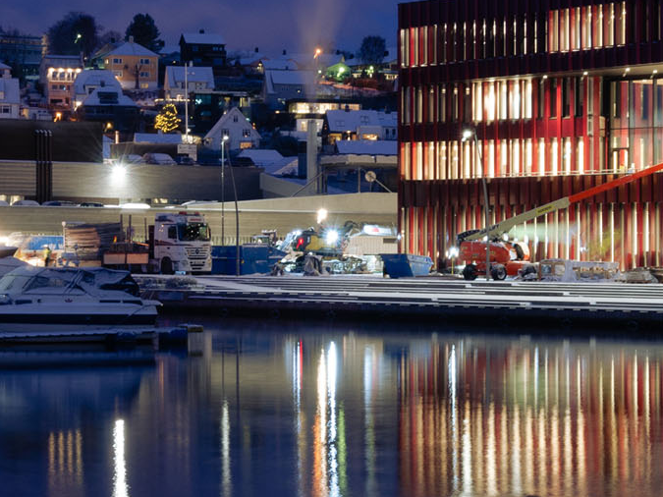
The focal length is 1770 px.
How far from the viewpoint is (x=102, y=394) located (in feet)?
131

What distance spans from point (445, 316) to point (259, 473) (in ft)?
136

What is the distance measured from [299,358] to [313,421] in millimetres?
16271

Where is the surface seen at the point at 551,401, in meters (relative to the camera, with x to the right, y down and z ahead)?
(4.68, 3.25, 37.60)

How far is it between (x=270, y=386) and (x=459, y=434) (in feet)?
34.7

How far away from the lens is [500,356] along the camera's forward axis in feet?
167

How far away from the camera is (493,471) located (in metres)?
26.8

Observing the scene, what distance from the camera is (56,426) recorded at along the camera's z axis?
109ft

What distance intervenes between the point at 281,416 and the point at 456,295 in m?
39.9

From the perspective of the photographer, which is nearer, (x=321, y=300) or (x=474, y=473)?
(x=474, y=473)

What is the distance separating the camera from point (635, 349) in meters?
53.5

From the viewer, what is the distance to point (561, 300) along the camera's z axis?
6777 centimetres

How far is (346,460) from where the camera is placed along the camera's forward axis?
1114 inches

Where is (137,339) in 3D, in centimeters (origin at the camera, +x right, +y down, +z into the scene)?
(-580, 271, 5334)

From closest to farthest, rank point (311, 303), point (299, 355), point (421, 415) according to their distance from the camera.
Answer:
point (421, 415), point (299, 355), point (311, 303)

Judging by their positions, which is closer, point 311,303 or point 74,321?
point 74,321

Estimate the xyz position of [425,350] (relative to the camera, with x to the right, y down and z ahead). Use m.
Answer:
(2.86, 3.08, 53.70)

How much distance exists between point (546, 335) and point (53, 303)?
17.2 metres

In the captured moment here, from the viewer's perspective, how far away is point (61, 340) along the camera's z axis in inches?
2086

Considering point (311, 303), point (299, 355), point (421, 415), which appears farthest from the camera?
point (311, 303)

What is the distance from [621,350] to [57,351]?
55.0ft

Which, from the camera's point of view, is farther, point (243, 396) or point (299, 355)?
point (299, 355)

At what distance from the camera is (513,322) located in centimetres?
6513
